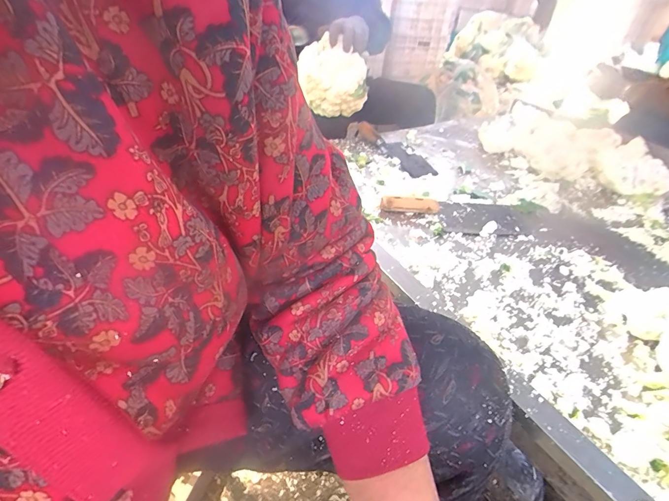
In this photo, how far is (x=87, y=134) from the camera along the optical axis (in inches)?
4.99

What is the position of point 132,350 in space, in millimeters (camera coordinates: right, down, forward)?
(-87, 43, 153)

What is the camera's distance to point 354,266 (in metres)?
0.286

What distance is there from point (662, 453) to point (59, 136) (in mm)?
570

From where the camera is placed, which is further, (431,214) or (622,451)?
(431,214)

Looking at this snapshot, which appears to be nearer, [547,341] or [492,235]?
[547,341]

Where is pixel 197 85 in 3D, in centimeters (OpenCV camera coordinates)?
(-5.8, -6.9, 14.9)

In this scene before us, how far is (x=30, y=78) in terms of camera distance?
0.115 metres

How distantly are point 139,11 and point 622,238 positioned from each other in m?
0.935

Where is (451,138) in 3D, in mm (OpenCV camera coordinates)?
(359, -346, 1097)

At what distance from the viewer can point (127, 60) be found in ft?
0.465

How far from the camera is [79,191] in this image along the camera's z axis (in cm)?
13.5

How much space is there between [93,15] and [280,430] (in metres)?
0.327

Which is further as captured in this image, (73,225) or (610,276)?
(610,276)

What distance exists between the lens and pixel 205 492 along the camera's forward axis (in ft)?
2.131

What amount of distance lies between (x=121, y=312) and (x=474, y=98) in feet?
5.595

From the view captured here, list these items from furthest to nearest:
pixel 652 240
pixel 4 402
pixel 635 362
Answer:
pixel 652 240, pixel 635 362, pixel 4 402

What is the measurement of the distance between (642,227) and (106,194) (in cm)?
103.0

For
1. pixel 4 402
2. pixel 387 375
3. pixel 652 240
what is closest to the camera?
pixel 4 402

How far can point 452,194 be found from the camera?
815mm

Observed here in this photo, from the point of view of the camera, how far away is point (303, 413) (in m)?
0.258

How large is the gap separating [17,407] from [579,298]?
0.690 metres

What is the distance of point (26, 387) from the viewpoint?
0.399ft
